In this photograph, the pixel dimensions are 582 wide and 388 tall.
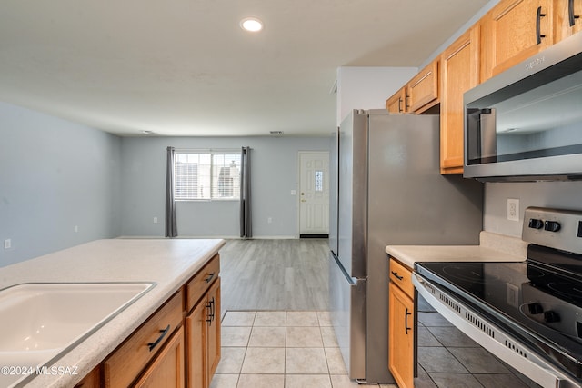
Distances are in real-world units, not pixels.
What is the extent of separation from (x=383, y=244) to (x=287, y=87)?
7.62ft

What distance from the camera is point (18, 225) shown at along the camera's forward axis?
3986 millimetres

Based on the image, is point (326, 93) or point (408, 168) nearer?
point (408, 168)

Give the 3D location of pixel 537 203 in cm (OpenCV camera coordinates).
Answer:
(122, 5, 135)

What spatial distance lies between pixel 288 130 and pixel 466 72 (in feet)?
14.6

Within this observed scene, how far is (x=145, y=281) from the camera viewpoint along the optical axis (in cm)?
105

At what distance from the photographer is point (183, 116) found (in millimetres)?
4633

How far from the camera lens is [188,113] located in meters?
4.41

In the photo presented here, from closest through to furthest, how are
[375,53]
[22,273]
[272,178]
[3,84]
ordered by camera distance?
[22,273]
[375,53]
[3,84]
[272,178]

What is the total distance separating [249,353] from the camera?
2.02 metres

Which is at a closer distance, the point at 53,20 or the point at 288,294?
the point at 53,20

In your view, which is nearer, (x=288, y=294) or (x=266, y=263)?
(x=288, y=294)

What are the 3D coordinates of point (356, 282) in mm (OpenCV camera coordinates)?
(406, 551, 1695)

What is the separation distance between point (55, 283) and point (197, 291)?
1.85 feet

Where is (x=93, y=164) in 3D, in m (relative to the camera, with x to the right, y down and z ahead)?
(-4.06, -0.60, 5.57)

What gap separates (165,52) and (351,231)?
87.6 inches

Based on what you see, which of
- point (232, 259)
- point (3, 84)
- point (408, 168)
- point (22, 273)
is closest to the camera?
point (22, 273)

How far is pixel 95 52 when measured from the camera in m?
2.40

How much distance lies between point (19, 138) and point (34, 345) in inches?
182

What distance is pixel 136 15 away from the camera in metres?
1.88

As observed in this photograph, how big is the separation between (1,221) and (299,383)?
4.62 meters

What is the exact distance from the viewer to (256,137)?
21.1 ft

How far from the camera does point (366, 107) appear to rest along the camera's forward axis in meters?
2.64
